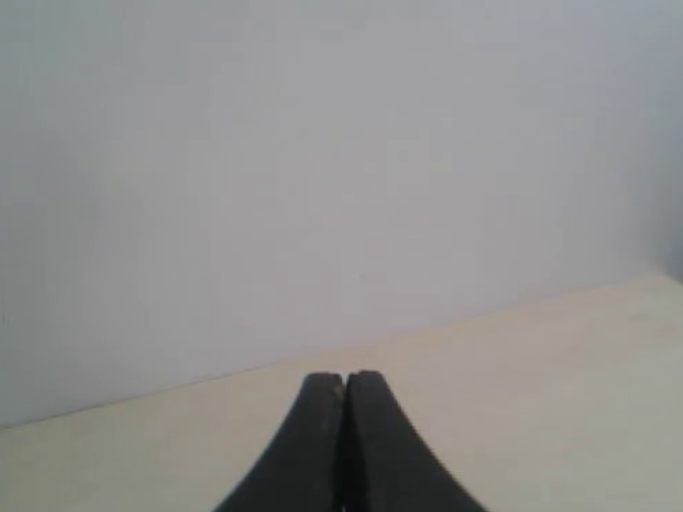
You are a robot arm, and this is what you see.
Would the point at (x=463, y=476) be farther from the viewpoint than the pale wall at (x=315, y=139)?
No.

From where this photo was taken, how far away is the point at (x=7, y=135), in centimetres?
Around 57.6 centimetres.

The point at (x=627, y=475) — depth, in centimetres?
Somewhere near 49.7 centimetres.

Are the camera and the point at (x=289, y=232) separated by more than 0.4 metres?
Yes.

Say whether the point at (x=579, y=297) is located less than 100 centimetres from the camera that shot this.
Yes.

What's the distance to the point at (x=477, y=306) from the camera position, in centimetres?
Its depth is about 74.0 centimetres.

